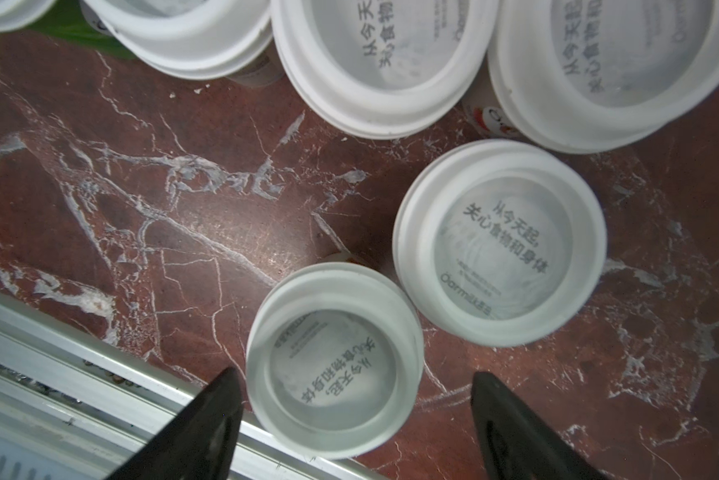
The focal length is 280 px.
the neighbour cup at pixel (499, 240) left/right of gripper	right
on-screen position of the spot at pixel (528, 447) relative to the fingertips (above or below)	below
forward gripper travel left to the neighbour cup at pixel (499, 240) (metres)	0.029
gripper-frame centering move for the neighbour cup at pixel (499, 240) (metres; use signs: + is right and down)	(0.053, -0.037)
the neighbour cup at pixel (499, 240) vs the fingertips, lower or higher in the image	higher
